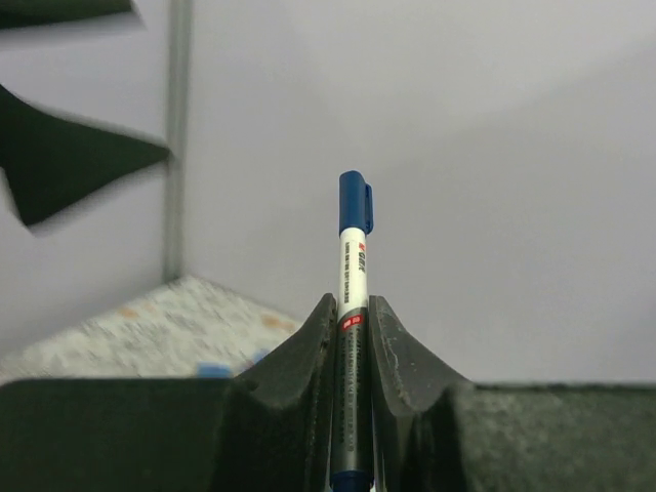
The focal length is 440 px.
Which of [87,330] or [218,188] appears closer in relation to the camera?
[87,330]

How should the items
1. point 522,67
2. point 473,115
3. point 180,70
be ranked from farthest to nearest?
1. point 180,70
2. point 473,115
3. point 522,67

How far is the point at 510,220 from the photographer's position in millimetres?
667

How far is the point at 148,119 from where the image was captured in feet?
2.743

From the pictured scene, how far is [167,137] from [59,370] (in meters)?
0.456

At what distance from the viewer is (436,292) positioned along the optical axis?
75.5 centimetres

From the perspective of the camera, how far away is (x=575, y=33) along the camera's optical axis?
570 mm

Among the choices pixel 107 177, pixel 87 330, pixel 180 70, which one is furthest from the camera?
pixel 180 70

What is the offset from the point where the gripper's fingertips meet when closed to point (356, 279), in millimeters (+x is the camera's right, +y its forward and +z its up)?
(1, 4, 9)

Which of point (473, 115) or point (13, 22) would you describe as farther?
point (473, 115)

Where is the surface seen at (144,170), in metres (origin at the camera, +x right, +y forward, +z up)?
(-0.097, 0.240, 0.040)

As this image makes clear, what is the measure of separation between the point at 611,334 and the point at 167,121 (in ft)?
2.828

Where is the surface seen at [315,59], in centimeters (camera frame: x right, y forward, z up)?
(-2.0, 74.1, 30.9)

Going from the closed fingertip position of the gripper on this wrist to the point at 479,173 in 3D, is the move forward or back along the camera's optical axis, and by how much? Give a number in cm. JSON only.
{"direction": "forward", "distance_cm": 52.1}

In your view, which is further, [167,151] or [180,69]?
[180,69]

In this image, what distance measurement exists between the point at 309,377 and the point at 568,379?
753 millimetres

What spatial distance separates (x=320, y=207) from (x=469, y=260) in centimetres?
28.1

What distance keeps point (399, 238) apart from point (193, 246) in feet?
1.541

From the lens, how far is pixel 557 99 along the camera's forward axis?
0.598 meters

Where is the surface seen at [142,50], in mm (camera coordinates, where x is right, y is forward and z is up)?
(-318, 785, 337)

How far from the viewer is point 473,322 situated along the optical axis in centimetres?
73.9

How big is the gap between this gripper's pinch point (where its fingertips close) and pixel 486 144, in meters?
0.583

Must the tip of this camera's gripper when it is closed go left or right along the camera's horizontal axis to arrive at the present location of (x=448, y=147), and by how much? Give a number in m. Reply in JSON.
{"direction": "right", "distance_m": 0.179}

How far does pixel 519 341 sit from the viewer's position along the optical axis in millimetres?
712

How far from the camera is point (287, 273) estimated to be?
0.885 m

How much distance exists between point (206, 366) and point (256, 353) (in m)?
0.107

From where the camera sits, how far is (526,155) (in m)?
0.634
